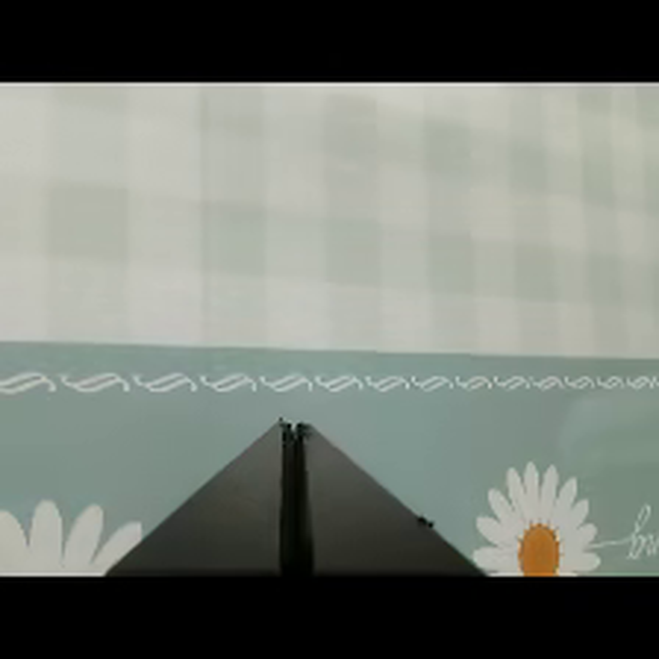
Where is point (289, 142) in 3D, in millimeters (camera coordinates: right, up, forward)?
(-10, 112, 398)

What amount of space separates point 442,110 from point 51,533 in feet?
1.121

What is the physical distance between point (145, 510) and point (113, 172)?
0.165m

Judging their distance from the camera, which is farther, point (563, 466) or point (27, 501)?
point (563, 466)

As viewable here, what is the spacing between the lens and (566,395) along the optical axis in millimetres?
495

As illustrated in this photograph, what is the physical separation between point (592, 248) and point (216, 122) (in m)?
0.301

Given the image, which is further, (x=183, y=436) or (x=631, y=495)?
(x=631, y=495)

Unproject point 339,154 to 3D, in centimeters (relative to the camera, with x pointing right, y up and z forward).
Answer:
(1.9, 11.0, 41.5)

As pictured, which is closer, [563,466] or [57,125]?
[57,125]

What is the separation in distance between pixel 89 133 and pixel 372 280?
0.576 feet

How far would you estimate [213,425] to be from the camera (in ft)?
1.186

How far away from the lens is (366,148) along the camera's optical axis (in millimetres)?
425

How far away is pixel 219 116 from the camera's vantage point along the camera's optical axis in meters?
0.377

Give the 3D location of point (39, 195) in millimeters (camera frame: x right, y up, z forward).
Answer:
(-124, 67, 327)

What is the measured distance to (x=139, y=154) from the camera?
1.158ft

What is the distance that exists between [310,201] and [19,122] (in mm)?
156

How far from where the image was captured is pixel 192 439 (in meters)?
0.355

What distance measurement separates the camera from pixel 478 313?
1.506 feet

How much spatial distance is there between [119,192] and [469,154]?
238 mm

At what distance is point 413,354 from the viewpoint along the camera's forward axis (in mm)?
430

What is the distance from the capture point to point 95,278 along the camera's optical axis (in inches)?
13.27
